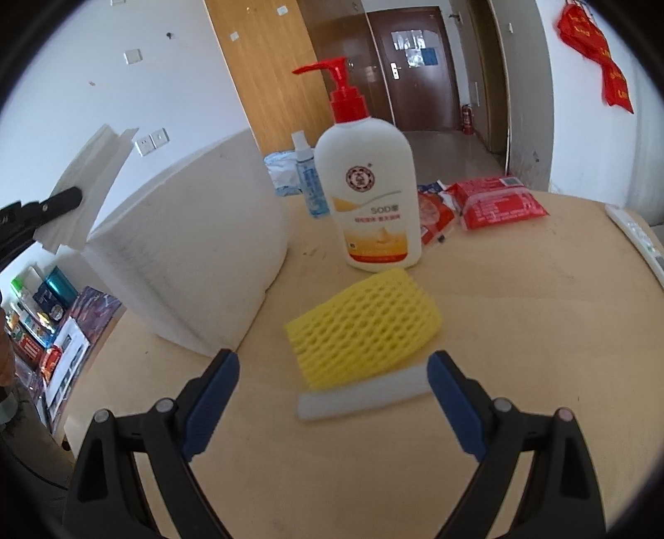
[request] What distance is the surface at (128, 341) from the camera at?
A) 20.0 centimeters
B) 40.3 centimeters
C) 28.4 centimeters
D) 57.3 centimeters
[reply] C
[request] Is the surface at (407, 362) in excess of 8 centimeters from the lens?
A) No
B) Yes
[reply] B
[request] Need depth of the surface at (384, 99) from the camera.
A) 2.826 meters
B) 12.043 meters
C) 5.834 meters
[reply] A
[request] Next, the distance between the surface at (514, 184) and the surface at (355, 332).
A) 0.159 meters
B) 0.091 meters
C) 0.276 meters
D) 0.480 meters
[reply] C
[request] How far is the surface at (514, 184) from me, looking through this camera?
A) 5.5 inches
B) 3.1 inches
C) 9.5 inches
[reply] C
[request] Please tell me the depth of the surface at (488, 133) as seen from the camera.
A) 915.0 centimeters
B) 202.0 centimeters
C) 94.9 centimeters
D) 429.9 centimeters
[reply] B
